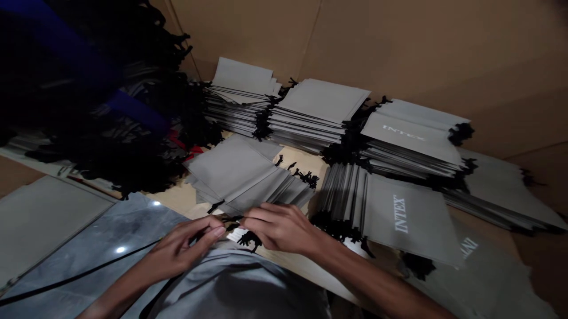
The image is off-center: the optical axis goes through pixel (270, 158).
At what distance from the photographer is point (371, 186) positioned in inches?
12.03

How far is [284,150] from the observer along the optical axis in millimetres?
426

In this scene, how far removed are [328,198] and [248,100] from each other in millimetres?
381

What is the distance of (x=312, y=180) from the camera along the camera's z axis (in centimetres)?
34.6

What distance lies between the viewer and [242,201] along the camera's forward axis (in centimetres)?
30.5

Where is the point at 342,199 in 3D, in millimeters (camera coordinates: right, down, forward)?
(144, 110, 280)

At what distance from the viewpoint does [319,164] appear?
0.406 metres

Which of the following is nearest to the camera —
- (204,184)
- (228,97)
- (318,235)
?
(318,235)

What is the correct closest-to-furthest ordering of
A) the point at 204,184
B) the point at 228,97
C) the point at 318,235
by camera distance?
the point at 318,235 < the point at 204,184 < the point at 228,97

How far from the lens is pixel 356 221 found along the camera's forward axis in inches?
10.04

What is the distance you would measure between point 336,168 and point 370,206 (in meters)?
0.130

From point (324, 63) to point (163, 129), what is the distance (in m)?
0.551

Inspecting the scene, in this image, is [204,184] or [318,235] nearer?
[318,235]

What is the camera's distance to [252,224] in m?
0.214

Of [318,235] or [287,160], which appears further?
[287,160]

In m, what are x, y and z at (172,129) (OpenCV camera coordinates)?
(-0.203, -0.080, 0.289)

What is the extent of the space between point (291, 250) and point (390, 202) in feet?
0.839

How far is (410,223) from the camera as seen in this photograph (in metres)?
0.278

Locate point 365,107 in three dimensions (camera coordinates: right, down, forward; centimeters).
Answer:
(27.8, -19.8, 40.9)

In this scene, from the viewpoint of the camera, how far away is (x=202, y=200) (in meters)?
0.310

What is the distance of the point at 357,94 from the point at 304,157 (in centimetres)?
24.9

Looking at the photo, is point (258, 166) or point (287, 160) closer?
point (258, 166)

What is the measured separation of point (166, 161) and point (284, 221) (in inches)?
11.93
